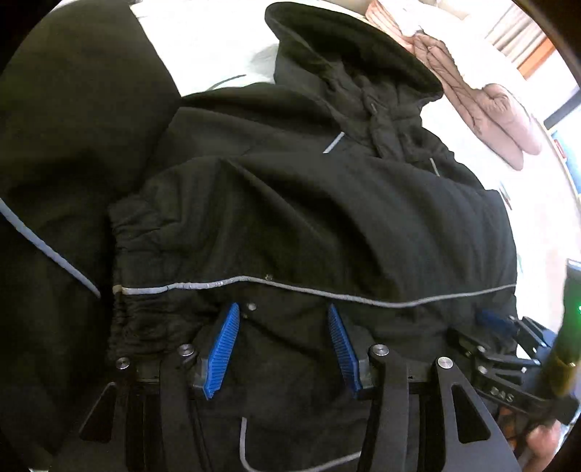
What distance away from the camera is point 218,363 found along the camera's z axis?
0.073 meters

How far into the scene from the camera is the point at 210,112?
0.399 feet

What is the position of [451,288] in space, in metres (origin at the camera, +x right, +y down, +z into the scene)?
(0.115, 0.029, 0.123)

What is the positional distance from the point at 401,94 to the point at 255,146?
0.772ft

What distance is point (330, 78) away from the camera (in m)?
0.174

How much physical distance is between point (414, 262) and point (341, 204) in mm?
57

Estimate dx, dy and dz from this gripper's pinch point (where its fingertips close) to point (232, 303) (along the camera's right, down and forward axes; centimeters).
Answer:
(-2.6, -0.7, -2.4)

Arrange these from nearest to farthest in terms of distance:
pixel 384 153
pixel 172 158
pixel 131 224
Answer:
pixel 131 224
pixel 172 158
pixel 384 153

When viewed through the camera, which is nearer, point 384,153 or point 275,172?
point 275,172

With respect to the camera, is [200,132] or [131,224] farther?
[200,132]

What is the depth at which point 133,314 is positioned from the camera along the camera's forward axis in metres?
0.092

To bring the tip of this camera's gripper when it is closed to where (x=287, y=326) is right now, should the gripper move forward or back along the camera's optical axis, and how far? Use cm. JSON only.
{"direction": "back", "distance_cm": 2.0}

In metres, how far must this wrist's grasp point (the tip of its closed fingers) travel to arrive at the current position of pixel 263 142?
0.101

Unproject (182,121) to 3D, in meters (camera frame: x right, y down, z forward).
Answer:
(-0.067, -0.081, 0.118)

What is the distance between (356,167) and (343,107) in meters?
0.086

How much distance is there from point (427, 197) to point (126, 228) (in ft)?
0.592

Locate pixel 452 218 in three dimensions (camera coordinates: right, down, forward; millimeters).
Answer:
(118, -20, 126)

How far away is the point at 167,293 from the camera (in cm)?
10.1

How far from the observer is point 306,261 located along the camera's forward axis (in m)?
0.113

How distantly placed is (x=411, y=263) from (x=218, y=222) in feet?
0.366

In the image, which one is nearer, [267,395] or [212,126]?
[267,395]

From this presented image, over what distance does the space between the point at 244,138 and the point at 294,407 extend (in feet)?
0.528

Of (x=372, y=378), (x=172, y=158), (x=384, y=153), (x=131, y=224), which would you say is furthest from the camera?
(x=384, y=153)

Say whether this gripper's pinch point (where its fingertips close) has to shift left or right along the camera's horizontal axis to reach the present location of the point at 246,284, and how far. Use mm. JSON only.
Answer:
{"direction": "left", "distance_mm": 20}

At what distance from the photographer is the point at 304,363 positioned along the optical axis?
0.108m

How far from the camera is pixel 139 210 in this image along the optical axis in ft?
0.324

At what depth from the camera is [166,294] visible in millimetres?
100
